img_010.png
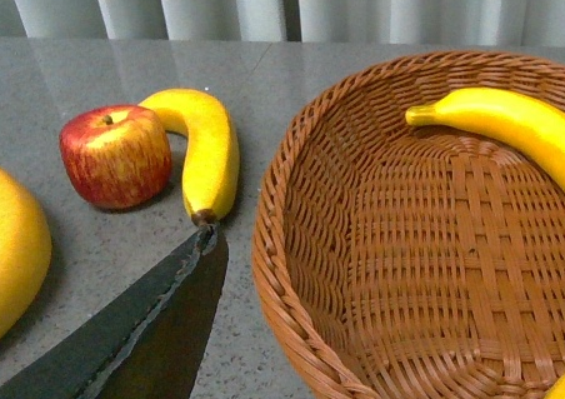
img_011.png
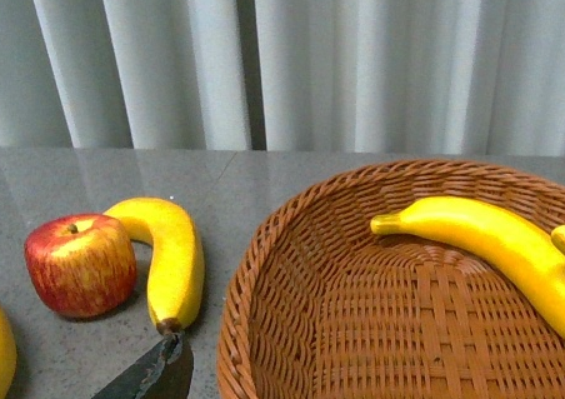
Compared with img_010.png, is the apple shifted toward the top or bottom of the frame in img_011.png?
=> bottom
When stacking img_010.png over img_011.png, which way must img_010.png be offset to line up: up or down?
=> down
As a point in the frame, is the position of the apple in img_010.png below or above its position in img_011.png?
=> above
